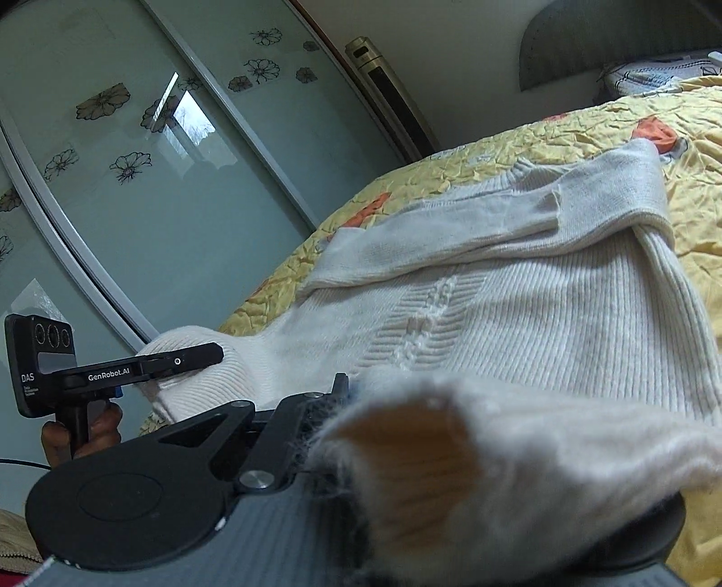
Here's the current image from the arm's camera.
The surface at 145,71 is further than the surface at 333,354 by how much? [millimeters] No need to be exact. Format: JSON Answer: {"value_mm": 466}
The surface at 298,90 is further than the surface at 489,306 by how much? [millimeters] No need to be exact. Format: JSON Answer: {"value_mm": 998}
The surface at 345,191 is further than the surface at 175,235 by how much? [millimeters] No need to be exact. Format: JSON Answer: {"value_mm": 473}
